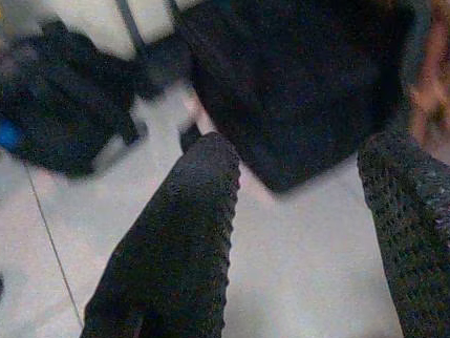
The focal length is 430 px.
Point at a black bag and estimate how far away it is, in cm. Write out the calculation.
Location: (66, 99)
Edges: (23, 39), (101, 149)
Size in pixels = √((101 - 23)² + (149 - 39)²) = 135 px
Real size ≈ 25.7 cm
Distance = focal length · real size / size in pixels = 430 · 25.7 / 135 = 81.9 cm
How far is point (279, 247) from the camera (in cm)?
76.7
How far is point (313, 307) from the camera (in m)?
0.69
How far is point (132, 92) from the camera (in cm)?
96.8
